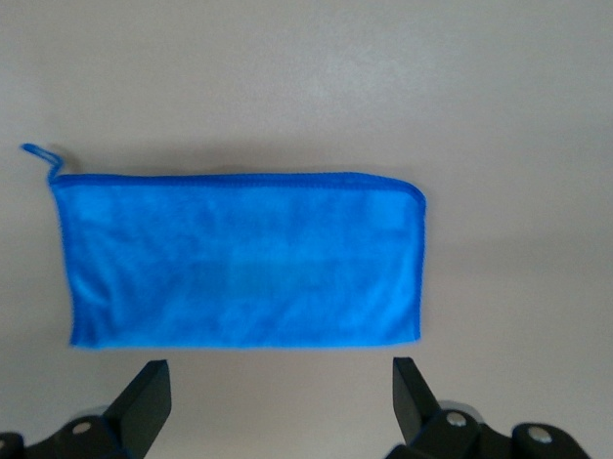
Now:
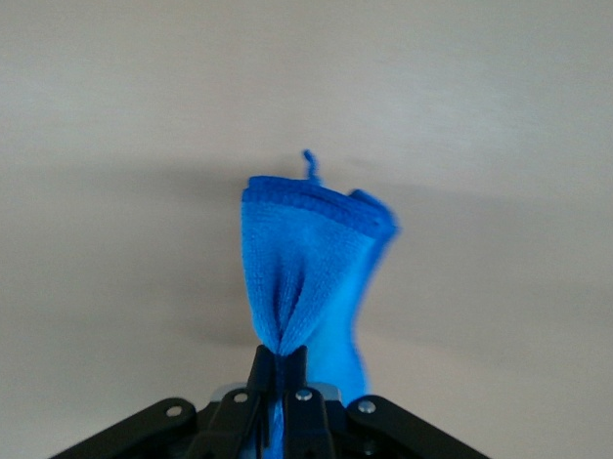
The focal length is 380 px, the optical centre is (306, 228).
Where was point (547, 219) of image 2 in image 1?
[403, 165]
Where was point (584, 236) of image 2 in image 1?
[444, 179]
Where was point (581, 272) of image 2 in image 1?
[446, 219]
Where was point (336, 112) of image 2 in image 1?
[146, 67]
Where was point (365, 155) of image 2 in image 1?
[190, 116]
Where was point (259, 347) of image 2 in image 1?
on the gripper
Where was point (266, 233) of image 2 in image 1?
moved
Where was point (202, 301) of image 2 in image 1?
[39, 311]
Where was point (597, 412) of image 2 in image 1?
[481, 358]
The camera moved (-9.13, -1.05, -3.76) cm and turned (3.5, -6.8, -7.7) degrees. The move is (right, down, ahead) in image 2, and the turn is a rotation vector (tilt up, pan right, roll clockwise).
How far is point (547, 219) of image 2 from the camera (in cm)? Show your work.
Same point in image 1: (403, 165)
Lens distortion: small
With the camera's turn undone = (403, 165) rotated by (-3.5, 6.8, 7.7) degrees = (458, 204)
Disparity in x = 458 - 547 = -89 px
Pixels from centre = 458 - 306 = 152 px
Depth = (focal length * move right - pixels from centre * move ahead) / disparity = (380 * (-9.13) - 152 * (-3.76)) / (-89) = (-3469.4 - (-571.52)) / (-89) = -2897.88 / (-89) = 32.6 cm
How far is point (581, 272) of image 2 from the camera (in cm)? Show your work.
Same point in image 1: (446, 219)
Lens distortion: small
With the camera's turn undone = (446, 219) rotated by (-3.5, 6.8, 7.7) degrees = (498, 265)
Disparity in x = 498 - 581 = -83 px
Pixels from centre = 498 - 306 = 192 px
Depth = (focal length * move right - pixels from centre * move ahead) / disparity = (380 * (-9.13) - 192 * (-3.76)) / (-83) = (-3469.4 - (-721.92)) / (-83) = -2747.48 / (-83) = 33.1 cm
